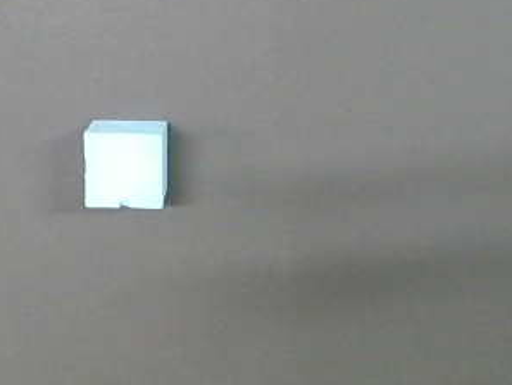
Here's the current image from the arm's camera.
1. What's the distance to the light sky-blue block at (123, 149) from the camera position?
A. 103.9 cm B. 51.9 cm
B
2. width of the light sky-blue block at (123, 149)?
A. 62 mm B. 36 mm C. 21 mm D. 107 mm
A
